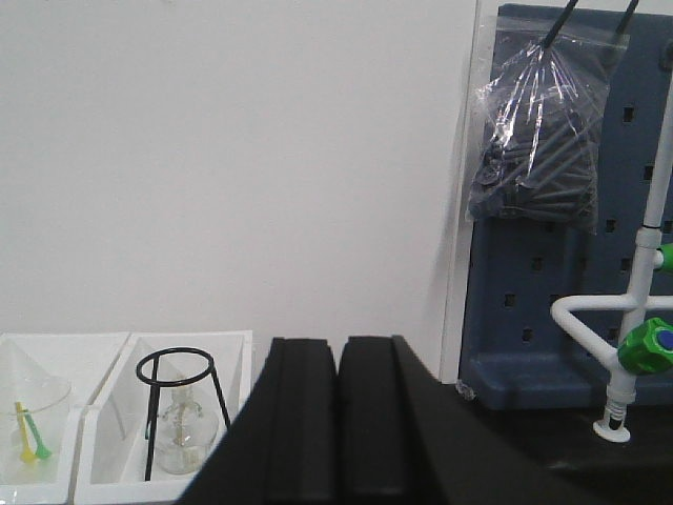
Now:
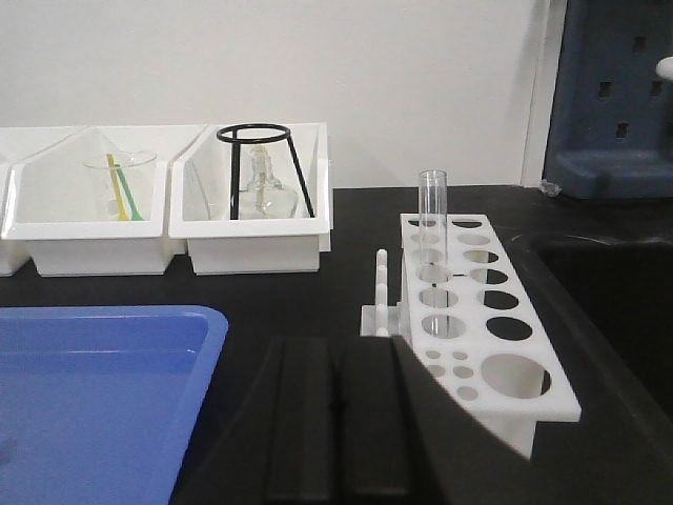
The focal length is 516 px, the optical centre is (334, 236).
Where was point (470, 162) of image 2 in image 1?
hidden
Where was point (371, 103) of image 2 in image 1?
[298, 304]
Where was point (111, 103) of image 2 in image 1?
[31, 302]
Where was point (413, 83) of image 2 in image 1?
[338, 287]
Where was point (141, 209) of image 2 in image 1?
[48, 443]
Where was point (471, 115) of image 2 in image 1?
[392, 316]
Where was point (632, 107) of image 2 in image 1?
[534, 316]
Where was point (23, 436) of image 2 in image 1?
out of view
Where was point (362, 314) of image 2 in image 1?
out of view
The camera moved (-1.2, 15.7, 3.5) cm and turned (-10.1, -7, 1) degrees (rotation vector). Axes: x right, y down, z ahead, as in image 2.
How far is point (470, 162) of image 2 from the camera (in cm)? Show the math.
Same point in image 1: hidden, so can't triangulate
Depth ≈ 77.7 cm
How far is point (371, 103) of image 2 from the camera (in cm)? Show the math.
Same point in image 1: (298, 304)
Lens distortion: small
With the camera's turn undone = (298, 304) rotated by (10.1, 7, -1) degrees = (362, 213)
Shift in y = 213 - 103 = 110 px
Pixels from centre = 213 - 236 = -23 px
Depth = (focal length × move down - pixels from centre × move ahead) / shift = (516 × 15.7 - (-23) × 3.5) / 110 = (8101.2 - (-80.5)) / 110 = 8181.7 / 110 = 74.4 cm
